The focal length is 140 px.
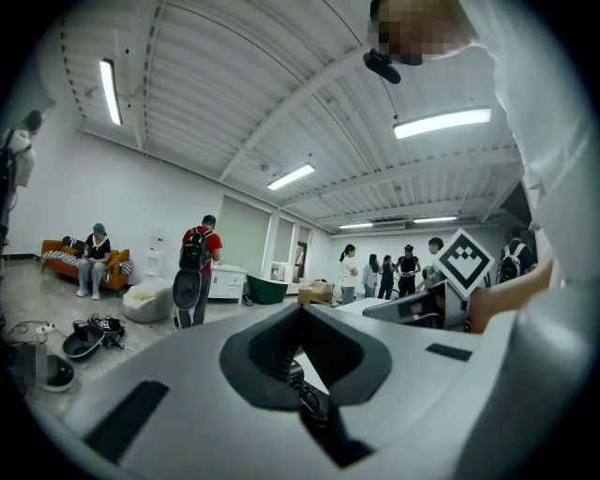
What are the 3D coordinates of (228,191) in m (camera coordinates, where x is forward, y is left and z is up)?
(3.224, 1.795, 1.166)

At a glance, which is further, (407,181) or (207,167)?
(207,167)

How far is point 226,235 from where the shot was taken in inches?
127.12

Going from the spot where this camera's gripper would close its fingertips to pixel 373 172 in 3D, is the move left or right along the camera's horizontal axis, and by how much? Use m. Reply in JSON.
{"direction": "right", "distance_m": 1.356}

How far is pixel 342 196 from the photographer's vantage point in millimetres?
3385

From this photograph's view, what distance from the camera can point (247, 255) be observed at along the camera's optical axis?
364.2cm

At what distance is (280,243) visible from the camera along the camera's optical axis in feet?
14.565

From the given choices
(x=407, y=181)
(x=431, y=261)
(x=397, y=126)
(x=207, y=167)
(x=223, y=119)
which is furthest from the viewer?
(x=431, y=261)

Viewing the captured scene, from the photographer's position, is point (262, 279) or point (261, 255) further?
point (261, 255)

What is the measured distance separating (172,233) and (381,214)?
5109 mm

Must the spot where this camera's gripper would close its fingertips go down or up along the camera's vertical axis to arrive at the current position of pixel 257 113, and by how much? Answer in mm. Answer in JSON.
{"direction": "up", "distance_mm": 1699}

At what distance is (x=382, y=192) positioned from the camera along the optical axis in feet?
9.469

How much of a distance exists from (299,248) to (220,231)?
2498 millimetres

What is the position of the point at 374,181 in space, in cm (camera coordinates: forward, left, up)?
(231.1, -135.7, 104.1)

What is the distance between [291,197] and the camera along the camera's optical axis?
3.847 m

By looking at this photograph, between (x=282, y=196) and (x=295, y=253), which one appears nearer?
(x=282, y=196)

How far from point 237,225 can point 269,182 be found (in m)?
1.354

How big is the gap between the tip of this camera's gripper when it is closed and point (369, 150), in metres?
2.490

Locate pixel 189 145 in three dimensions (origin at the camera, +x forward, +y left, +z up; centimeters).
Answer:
(196.1, 206.0, 173.3)

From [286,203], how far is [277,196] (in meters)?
0.340

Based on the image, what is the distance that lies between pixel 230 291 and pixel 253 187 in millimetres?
2568

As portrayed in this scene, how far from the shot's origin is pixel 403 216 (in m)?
3.749

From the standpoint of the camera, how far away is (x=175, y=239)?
2.392m

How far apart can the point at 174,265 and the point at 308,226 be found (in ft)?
13.282

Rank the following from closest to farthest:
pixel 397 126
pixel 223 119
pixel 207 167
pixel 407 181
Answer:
pixel 397 126, pixel 223 119, pixel 407 181, pixel 207 167

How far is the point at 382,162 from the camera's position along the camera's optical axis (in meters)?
2.042

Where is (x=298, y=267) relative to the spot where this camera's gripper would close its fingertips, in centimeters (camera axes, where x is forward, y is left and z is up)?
(458.3, 6.1, -93.8)
